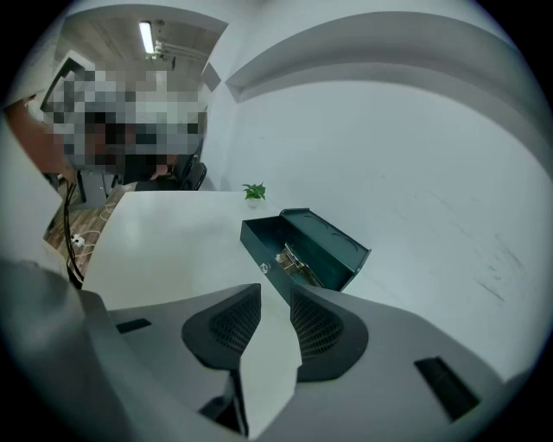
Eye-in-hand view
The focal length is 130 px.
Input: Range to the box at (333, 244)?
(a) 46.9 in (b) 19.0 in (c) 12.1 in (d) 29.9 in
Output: c
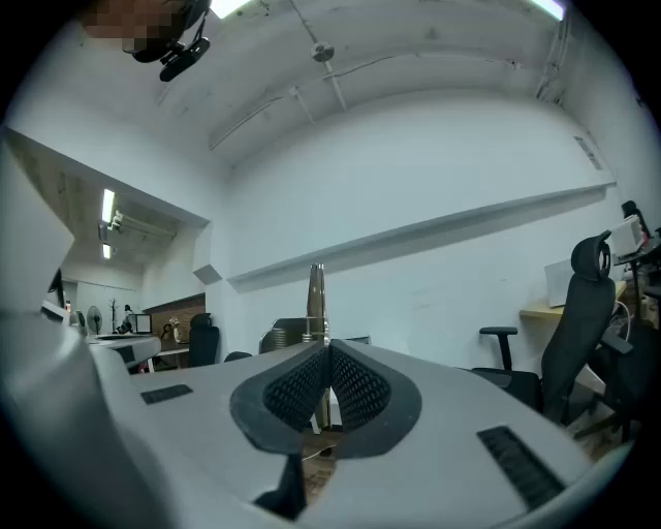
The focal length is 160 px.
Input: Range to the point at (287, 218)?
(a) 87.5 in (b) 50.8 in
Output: b
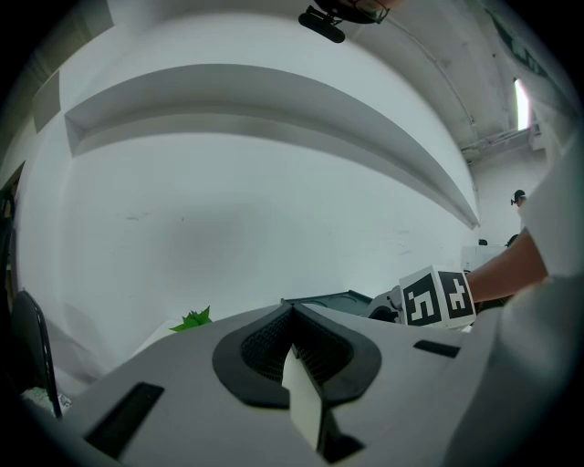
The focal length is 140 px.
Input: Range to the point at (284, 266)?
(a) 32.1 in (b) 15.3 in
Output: b
